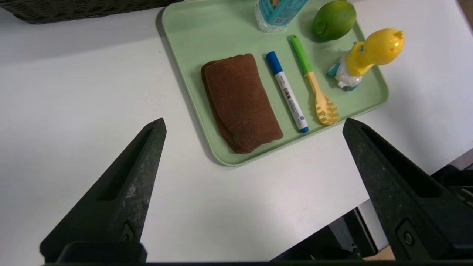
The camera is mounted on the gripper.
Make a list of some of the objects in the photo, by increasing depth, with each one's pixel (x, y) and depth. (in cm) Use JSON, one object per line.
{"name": "brown folded cloth", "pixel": [244, 116], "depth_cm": 32.2}
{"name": "yellow toy figurine", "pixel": [383, 46], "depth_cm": 35.0}
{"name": "blue plastic bottle", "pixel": [272, 16], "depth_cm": 37.9}
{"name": "light green tray", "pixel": [198, 33], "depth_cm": 38.0}
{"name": "blue and white marker", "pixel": [302, 124], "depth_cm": 38.5}
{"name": "green lime", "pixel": [335, 19], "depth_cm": 39.9}

